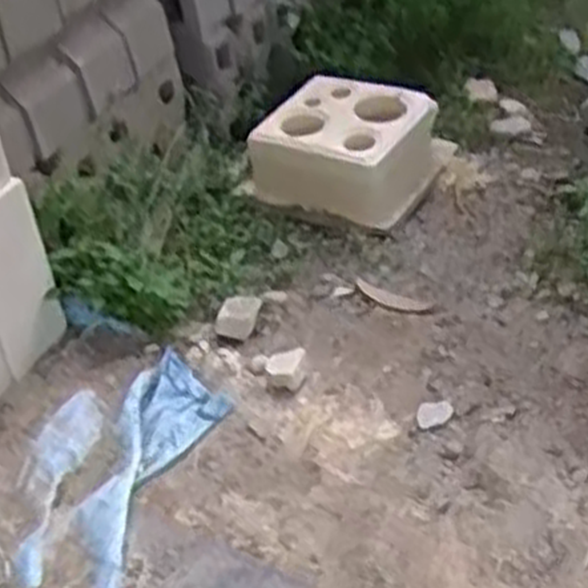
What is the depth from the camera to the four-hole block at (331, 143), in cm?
151.9
